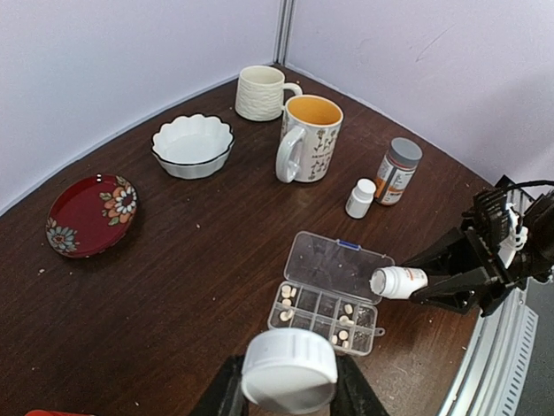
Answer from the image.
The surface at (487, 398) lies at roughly 10.9 in from the camera.
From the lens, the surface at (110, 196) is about 16.7 in away.
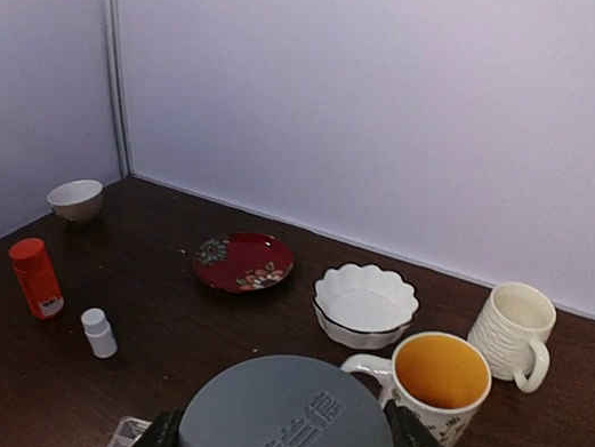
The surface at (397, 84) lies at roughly 22.0 in from the camera.
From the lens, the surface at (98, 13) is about 29.2 in away.
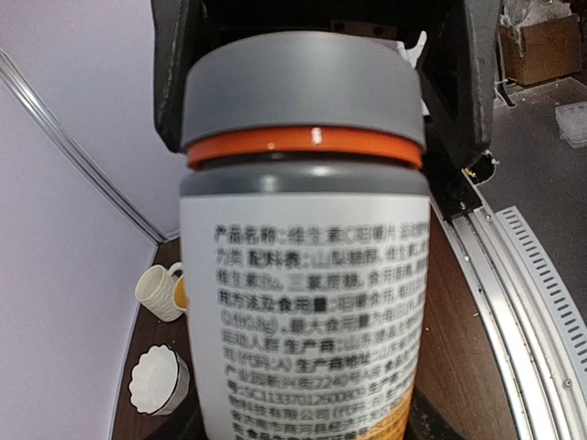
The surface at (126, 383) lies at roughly 21.4 in from the camera.
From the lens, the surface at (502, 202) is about 16.9 in away.
